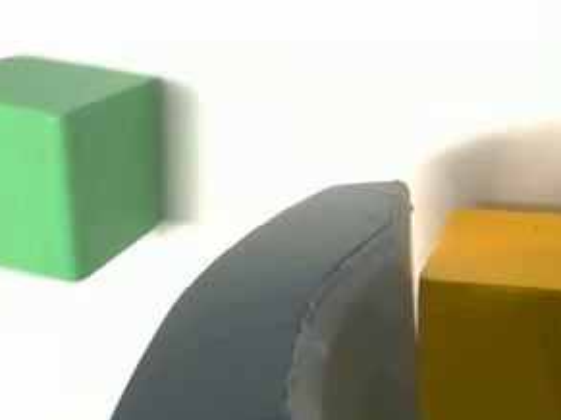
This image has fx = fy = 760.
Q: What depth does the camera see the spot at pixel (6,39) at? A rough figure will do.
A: Estimated at 8 inches.
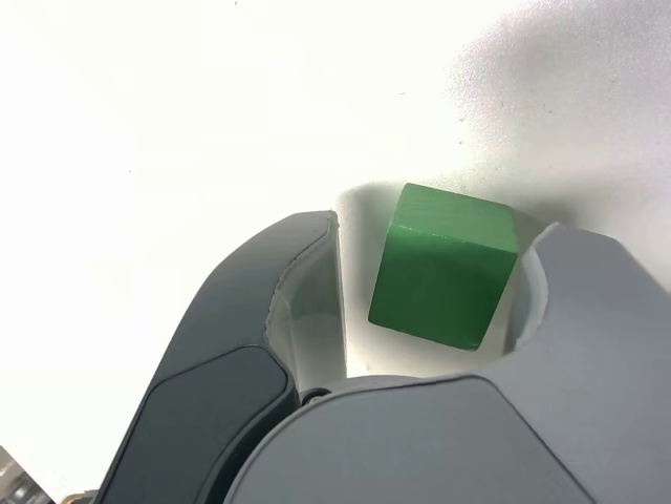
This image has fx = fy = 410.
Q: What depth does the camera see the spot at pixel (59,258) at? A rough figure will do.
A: Estimated at 9 inches.
